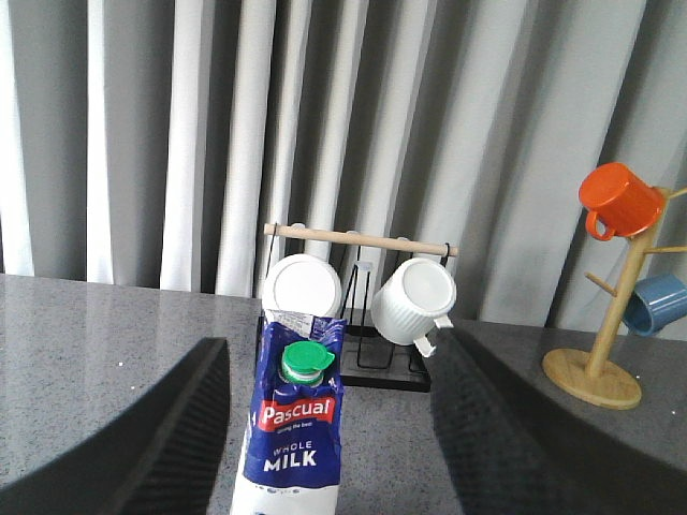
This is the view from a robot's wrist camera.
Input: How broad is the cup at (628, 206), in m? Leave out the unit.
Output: 0.088
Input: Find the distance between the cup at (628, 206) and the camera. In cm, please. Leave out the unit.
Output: 63.8
